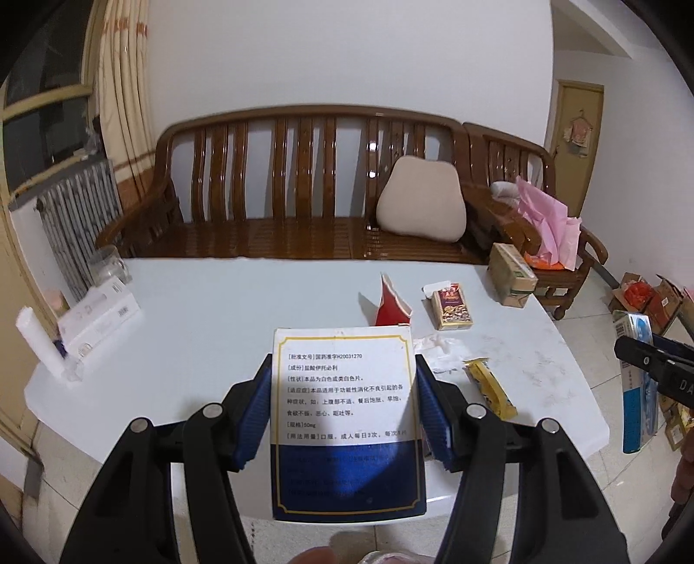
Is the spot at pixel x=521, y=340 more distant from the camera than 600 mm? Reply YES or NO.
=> NO.
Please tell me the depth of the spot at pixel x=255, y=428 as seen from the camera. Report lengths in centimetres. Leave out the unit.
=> 8.1
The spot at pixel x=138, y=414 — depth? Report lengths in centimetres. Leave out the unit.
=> 25.4
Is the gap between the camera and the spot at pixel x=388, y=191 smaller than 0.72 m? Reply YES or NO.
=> NO.
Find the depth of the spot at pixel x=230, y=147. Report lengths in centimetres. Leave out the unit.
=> 116.4
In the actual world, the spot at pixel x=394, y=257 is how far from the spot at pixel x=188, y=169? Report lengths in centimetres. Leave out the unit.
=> 120.8
